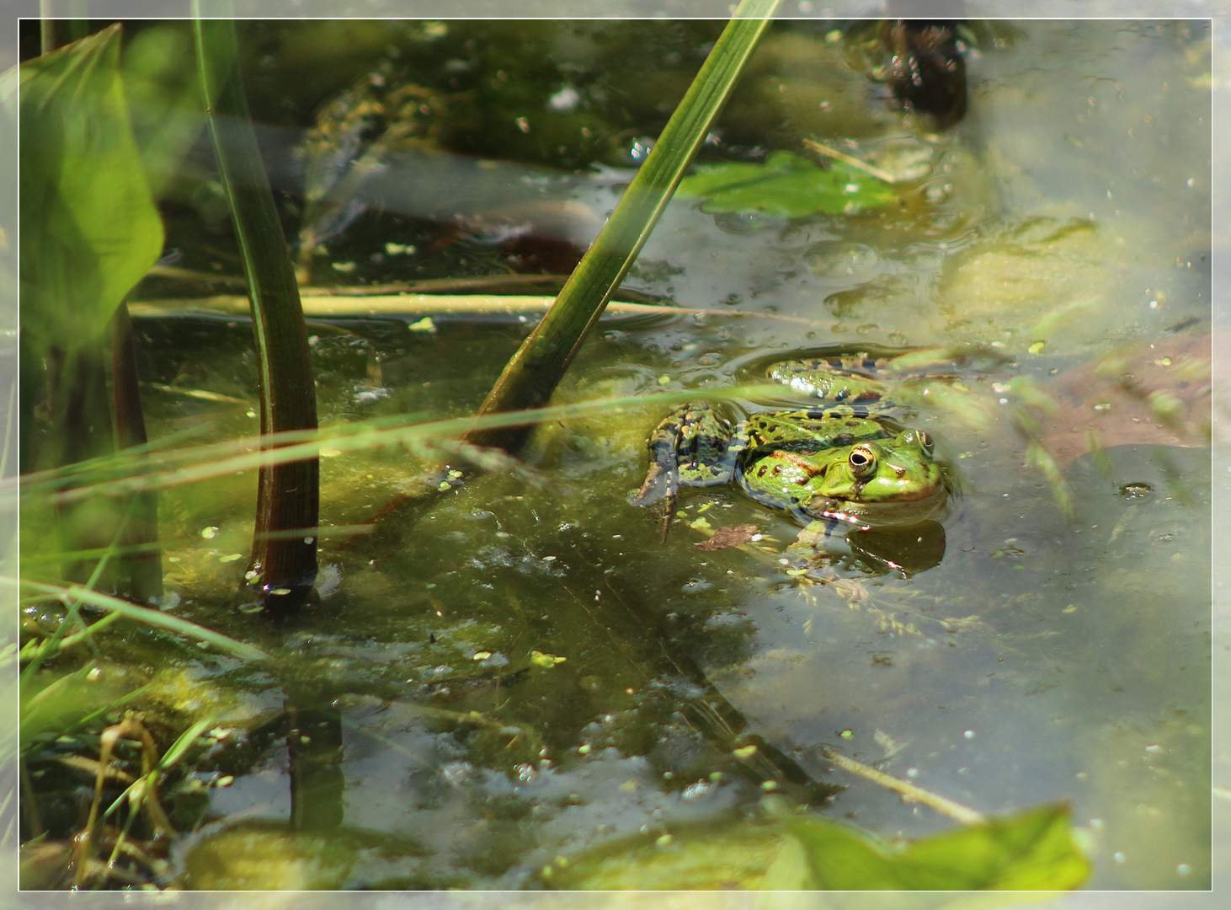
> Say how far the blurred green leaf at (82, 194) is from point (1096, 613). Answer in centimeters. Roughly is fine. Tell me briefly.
A string stretched from the blurred green leaf at (82, 194) to point (1096, 613) would measure 31 centimeters.
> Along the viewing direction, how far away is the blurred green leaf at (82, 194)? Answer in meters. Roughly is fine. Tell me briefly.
In camera coordinates, the blurred green leaf at (82, 194) has a depth of 0.26 meters.
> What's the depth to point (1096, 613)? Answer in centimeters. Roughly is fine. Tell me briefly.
The depth of point (1096, 613) is 36 centimeters.
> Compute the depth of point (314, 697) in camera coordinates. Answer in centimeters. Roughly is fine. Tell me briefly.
The range from the camera to point (314, 697) is 34 centimeters.
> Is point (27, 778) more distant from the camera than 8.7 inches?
yes
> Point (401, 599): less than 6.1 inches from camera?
no
